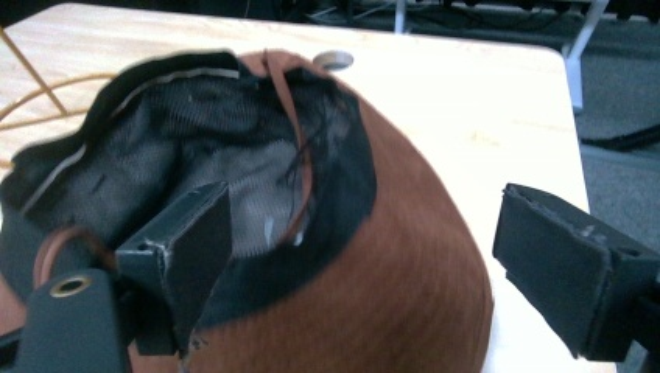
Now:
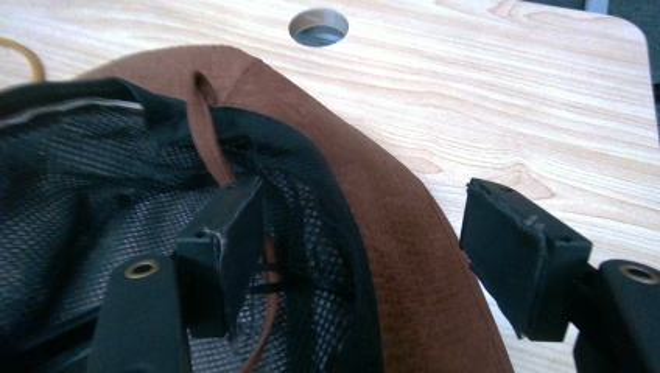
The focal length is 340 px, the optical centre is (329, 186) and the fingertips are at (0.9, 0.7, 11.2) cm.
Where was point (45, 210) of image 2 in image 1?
[157, 151]
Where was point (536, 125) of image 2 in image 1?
[489, 108]
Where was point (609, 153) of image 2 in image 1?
[538, 123]
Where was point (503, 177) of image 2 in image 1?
[466, 136]
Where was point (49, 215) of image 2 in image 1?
[158, 154]
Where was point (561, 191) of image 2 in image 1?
[504, 143]
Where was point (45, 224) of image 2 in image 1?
[155, 161]
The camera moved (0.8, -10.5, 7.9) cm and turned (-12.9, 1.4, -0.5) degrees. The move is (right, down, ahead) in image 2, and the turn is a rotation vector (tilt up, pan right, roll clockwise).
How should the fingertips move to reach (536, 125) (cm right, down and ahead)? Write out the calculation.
In image 1: (489, 108)
Lens distortion: small
Without the rotation = (489, 108) rotated by (12.9, -1.4, 0.5) degrees = (493, 25)
Parallax in y = 25 - 125 = -100 px
Pixels from centre = 25 - 186 = -161 px
Depth = (focal length * move down - pixels from centre * move ahead) / parallax = (340 * (-10.5) - (-161) * 7.9) / (-100) = (-3570 - (-1271.9)) / (-100) = -2298.1 / (-100) = 23.0 cm
Right of the camera = (x - centre x) * depth / focal length = (536 - 329) * 23.0 / 340 = 14.0 cm
Down from the camera = (y - centre y) * depth / focal length = (125 - 186) * 23.0 / 340 = -4.1 cm
Offset = (right, down, depth) - fingertips = (14.0, -4.1, 23.0) - (0.9, 0.7, 11.2) = (13.1, -4.8, 11.8) cm
Is that point where the fingertips would close? no
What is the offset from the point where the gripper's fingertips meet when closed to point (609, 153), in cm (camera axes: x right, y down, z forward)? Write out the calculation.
In image 1: (538, 123)
Lens distortion: small
Without the rotation = (538, 123) rotated by (12.9, -1.4, 0.5) degrees = (542, 43)
Parallax in y = 43 - 153 = -110 px
Pixels from centre = 43 - 186 = -143 px
Depth = (focal length * move down - pixels from centre * move ahead) / parallax = (340 * (-10.5) - (-143) * 7.9) / (-110) = (-3570 - (-1129.7)) / (-110) = -2440.3 / (-110) = 22.2 cm
Right of the camera ~ 18.5 cm
Down from the camera ~ -2.2 cm
Offset = (right, down, depth) - fingertips = (18.5, -2.2, 22.2) - (0.9, 0.7, 11.2) = (17.6, -2.9, 11.0) cm
Is that point where the fingertips would close? no
